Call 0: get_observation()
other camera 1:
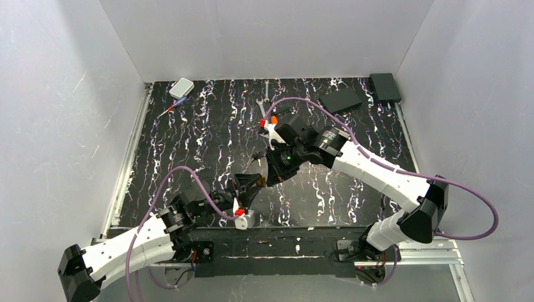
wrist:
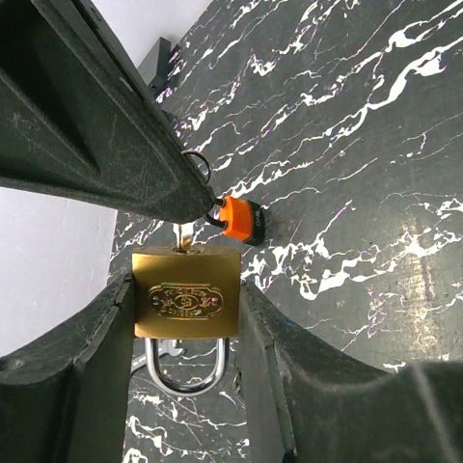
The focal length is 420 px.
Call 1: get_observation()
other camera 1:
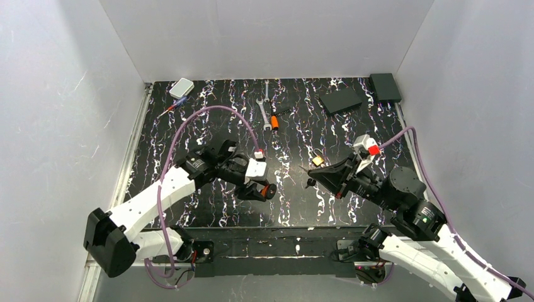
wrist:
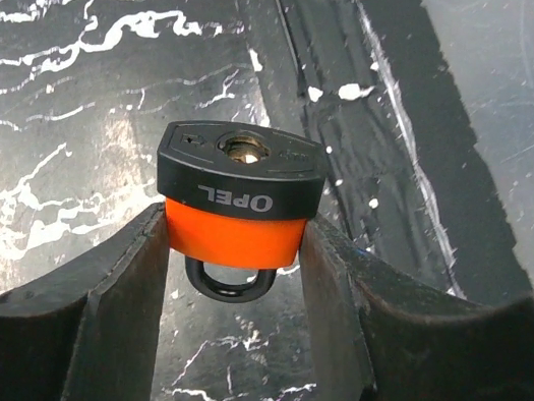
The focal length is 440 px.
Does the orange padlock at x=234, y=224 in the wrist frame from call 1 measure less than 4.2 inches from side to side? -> Yes
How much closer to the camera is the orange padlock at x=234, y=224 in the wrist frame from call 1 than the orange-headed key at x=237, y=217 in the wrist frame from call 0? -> 11.6 inches
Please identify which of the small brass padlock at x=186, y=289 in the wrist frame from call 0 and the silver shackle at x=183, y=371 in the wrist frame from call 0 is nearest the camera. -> The small brass padlock
